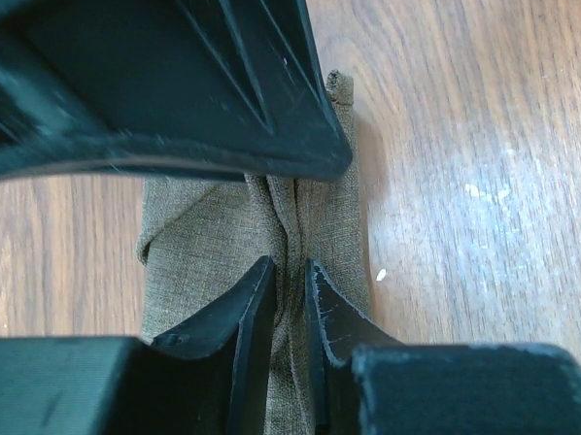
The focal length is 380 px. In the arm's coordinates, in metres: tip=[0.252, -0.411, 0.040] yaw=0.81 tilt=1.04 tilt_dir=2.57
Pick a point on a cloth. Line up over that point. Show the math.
Cloth: at (206, 230)
Spot straight below the gripper: (298, 267)
Gap right in the image ≈ -0.046 m
Gap up in the image ≈ 0.017 m
Image right, in the arm's axes = (cos(yaw), sin(yaw)) = (cos(0.81), sin(0.81)) = (0.689, 0.724)
Image up, in the arm's axes = (-sin(yaw), cos(yaw)) = (-0.724, 0.689)
Move = gap right × image right + gap up × image up = -0.046 × (0.689, 0.724) + 0.017 × (-0.724, 0.689) = (-0.044, -0.022) m
Target = tip + move = (0.252, -0.411) + (-0.044, -0.022) = (0.208, -0.433) m
Length of the move = √((-0.044)² + (-0.022)²) = 0.049 m
Lined up already (within 0.02 m)? 0.049 ≥ 0.02, so no
